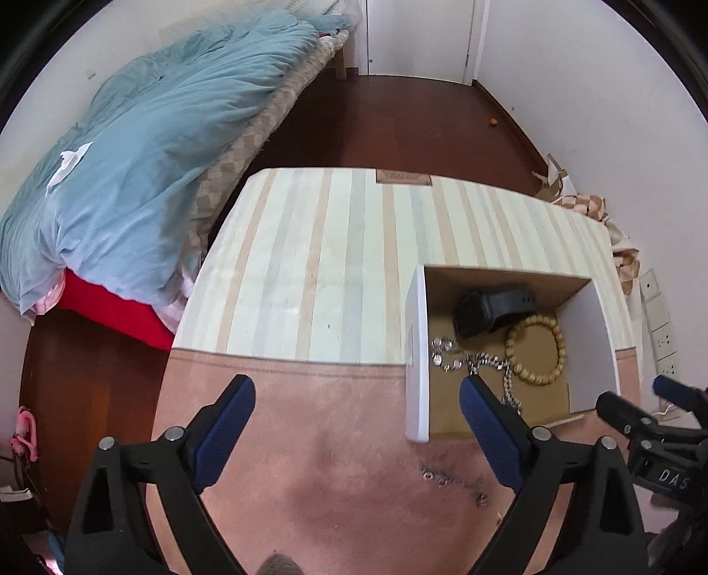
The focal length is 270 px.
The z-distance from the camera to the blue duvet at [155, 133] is two hundred twenty-one millimetres.
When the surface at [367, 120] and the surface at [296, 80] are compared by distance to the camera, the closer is the surface at [296, 80].
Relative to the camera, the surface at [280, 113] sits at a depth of five hundred twenty-one millimetres.
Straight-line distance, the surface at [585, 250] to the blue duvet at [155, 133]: five hundred ninety-seven millimetres.
